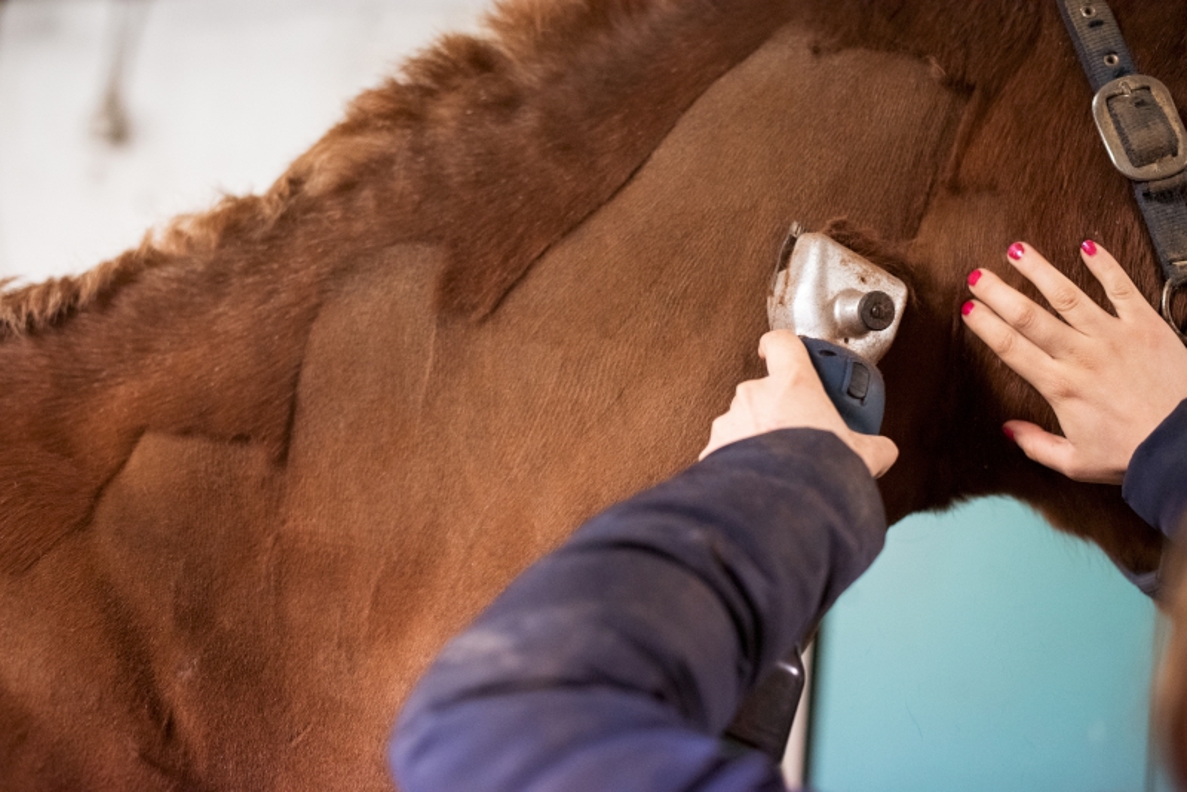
Camera-to-metal clipper head range in mm? Answer in JSON. -> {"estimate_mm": 595}
What depth would a depth sensor at the camera report for the clipper at pixel x=850, y=380 in mm? Answer in JSON. -> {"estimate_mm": 568}
camera to the surface at x=388, y=123 distance pls
Answer in mm. Answer in JSON. -> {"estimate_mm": 633}
At what distance from the camera does the surface at x=465, y=335 appear in mm? Answer in JSON. -> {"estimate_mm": 623}
Where along the depth axis is the surface at x=423, y=189, counting from the camera in mm? Answer in JSON. -> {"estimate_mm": 627}
What's the distance from my viewpoint to the surface at x=868, y=261 in mm? Answer in JSON. -> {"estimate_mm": 605}
Not the pixel distance, the real one: how far is the metal clipper head at pixel x=836, y=297 from the clipper at pixel x=850, y=380 in mm? Answer in JSON. -> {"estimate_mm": 55}
